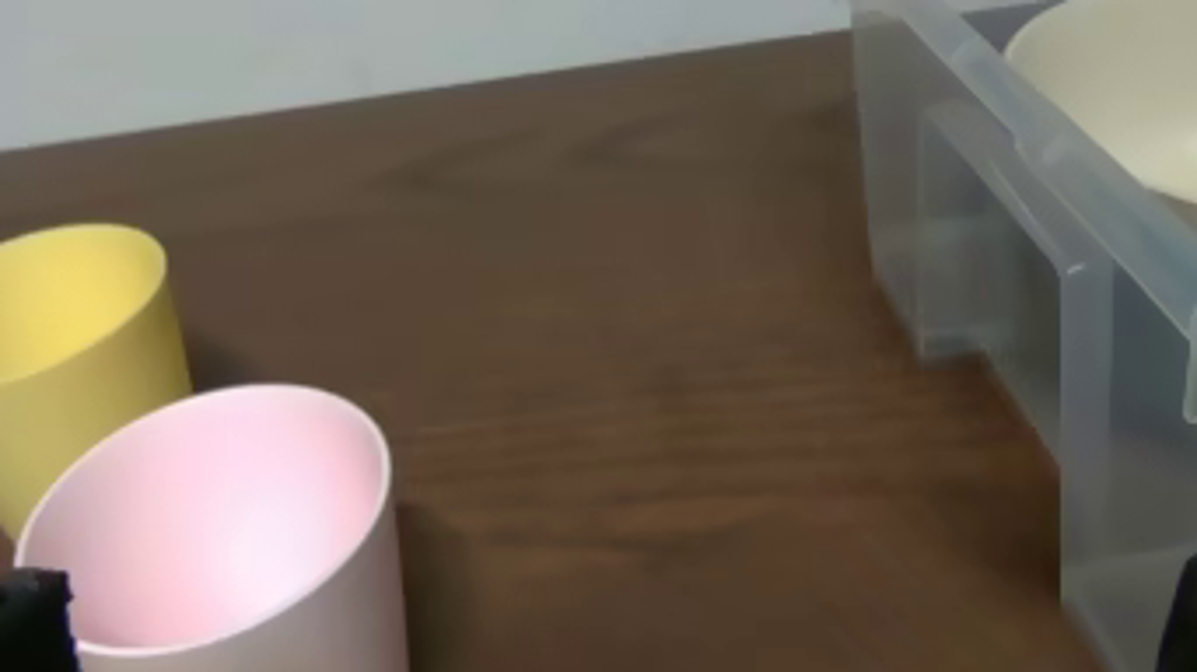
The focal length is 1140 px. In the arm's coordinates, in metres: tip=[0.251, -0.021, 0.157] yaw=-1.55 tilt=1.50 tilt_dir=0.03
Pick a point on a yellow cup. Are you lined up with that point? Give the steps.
Yellow cup: pixel (40, 292)
Spot straight below the gripper: below the picture
Gap right in the picture ≈ -0.176 m
Gap up in the picture ≈ 0.219 m
Picture right, in the arm's axes = (cos(yaw), sin(yaw)) = (cos(-1.55), sin(-1.55)) = (0.021, -1.000)
Picture up, in the arm's axes = (-sin(yaw), cos(yaw)) = (1.000, 0.021)
Move = gap right × picture right + gap up × picture up = -0.176 × (0.021, -1.000) + 0.219 × (1.000, 0.021) = (0.215, 0.181) m
Goal = tip + move = (0.251, -0.021) + (0.215, 0.181) = (0.466, 0.160) m
Distance to move = √(0.215² + 0.181²) = 0.281 m
Lined up (within 0.02 m)? 0.281 ≥ 0.02, so no
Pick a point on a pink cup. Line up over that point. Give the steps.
Pink cup: pixel (211, 526)
Spot straight below the gripper: below the picture
Gap right in the picture ≈ -0.102 m
Gap up in the picture ≈ 0.135 m
Picture right, in the arm's axes = (cos(yaw), sin(yaw)) = (cos(-1.55), sin(-1.55)) = (0.021, -1.000)
Picture up, in the arm's axes = (-sin(yaw), cos(yaw)) = (1.000, 0.021)
Move = gap right × picture right + gap up × picture up = -0.102 × (0.021, -1.000) + 0.135 × (1.000, 0.021) = (0.133, 0.105) m
Goal = tip + move = (0.251, -0.021) + (0.133, 0.105) = (0.384, 0.084) m
Distance to move = √(0.133² + 0.105²) = 0.169 m
Lined up already (within 0.02 m)? 0.169 ≥ 0.02, so no
